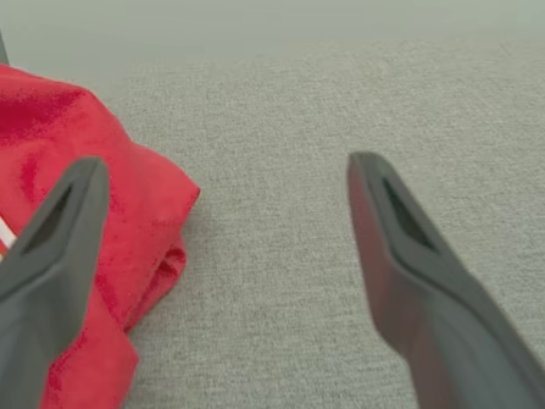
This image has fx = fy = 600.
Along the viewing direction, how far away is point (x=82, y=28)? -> 743 millimetres.
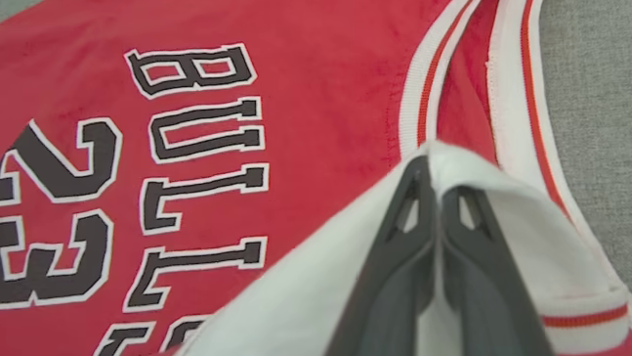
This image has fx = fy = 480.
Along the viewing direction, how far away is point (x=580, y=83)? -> 174 millimetres.
